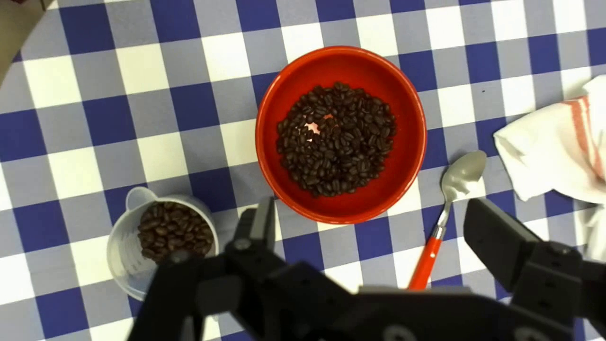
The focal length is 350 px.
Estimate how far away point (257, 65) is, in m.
0.354
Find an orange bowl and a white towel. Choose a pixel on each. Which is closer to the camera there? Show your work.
Orange bowl: pixel (341, 209), depth ~ 35.2 cm
White towel: pixel (544, 147), depth ~ 40.3 cm
Depths: 35.2 < 40.3
Closer: orange bowl
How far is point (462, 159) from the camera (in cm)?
39.5
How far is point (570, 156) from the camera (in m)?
0.411
